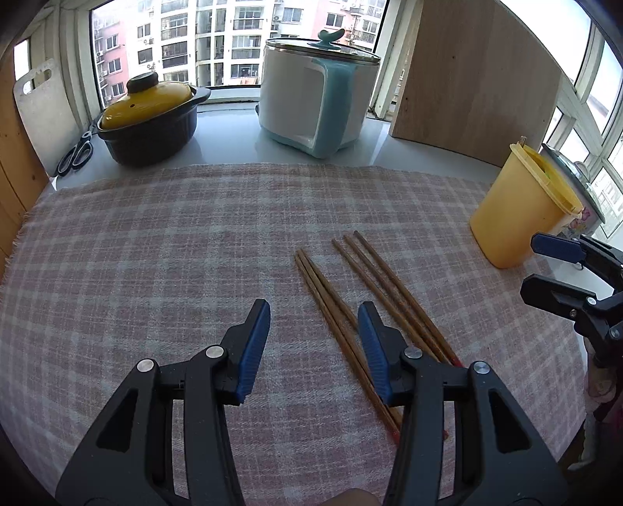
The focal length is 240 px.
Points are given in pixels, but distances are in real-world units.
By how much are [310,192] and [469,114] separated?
1.373 ft

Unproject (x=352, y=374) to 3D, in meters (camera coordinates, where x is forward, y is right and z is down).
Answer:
(0.162, 0.031, 0.097)

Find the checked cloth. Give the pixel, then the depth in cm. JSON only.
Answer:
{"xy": [156, 241], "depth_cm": 20.0}

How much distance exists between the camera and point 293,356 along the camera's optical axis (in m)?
0.165

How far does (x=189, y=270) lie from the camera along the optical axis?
0.190m

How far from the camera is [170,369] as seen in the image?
0.216 ft

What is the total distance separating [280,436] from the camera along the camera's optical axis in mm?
127

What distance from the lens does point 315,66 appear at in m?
0.213

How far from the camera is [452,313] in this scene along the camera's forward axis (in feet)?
0.672

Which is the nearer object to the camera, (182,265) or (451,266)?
(182,265)

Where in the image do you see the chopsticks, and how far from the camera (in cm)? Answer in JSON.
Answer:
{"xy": [394, 310], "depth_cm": 19.5}

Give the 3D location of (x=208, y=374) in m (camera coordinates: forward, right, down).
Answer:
(0.063, -0.033, 0.041)

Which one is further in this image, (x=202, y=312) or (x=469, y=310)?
(x=469, y=310)

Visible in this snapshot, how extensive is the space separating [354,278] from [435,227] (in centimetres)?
14.0

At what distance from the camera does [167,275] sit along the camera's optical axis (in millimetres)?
183

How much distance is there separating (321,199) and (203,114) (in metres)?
0.308

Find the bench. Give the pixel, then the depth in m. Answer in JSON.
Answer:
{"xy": [389, 148], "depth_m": 0.378}

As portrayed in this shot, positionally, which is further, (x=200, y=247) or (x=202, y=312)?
(x=200, y=247)

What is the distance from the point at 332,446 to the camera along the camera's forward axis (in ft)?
0.414

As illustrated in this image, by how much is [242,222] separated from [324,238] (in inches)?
3.23
